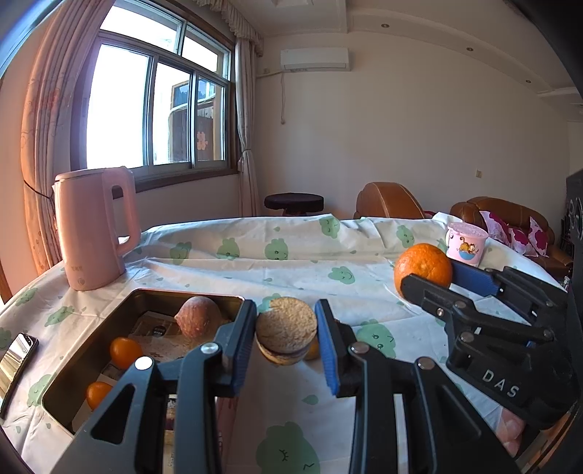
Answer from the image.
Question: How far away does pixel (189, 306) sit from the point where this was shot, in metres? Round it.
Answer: 0.20

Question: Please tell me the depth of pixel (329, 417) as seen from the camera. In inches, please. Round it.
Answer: 5

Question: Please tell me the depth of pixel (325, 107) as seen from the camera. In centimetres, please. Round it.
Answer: 211

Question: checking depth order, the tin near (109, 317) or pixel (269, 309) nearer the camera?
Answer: pixel (269, 309)

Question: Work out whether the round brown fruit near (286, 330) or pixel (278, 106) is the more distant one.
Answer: pixel (278, 106)

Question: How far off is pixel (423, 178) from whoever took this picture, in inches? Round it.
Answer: 83

